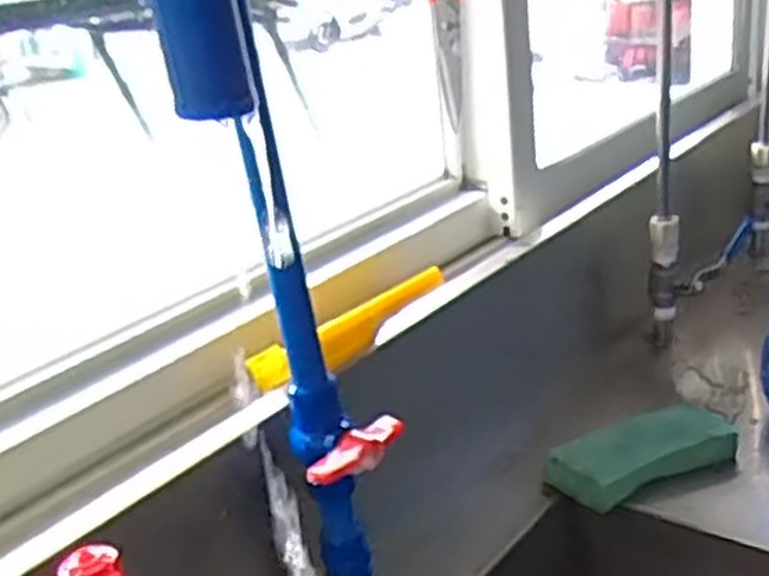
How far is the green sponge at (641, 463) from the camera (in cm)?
73.8
